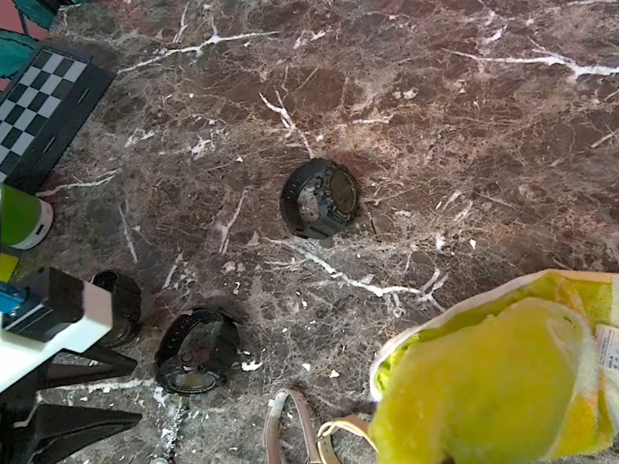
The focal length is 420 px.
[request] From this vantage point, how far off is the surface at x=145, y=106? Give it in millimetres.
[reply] 624
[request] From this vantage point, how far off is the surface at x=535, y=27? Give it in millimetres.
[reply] 392
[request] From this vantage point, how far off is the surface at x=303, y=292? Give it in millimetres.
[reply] 416
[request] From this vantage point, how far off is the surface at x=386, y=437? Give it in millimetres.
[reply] 85
